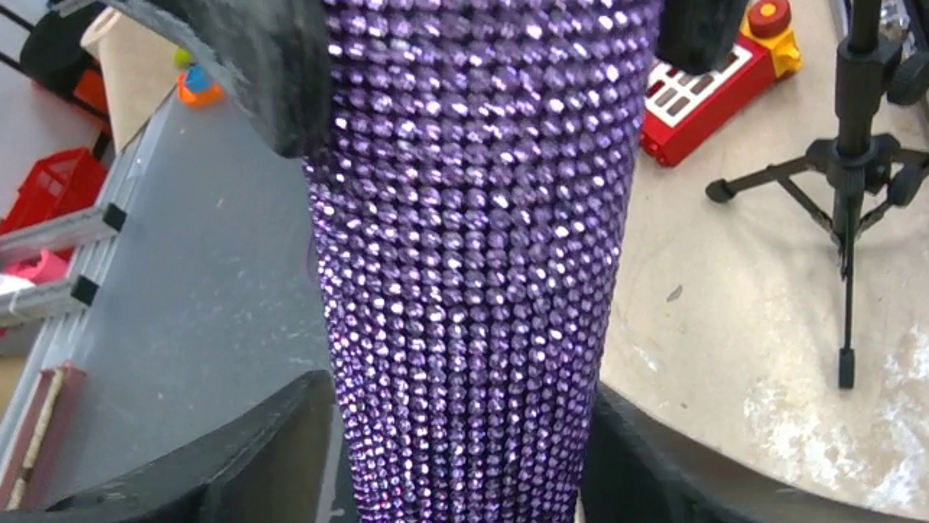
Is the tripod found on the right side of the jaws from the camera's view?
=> Yep
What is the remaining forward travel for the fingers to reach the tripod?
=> 18.8cm
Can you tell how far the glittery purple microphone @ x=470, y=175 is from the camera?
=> 6.5cm
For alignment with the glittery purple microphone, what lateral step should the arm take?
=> Right: 0.4cm
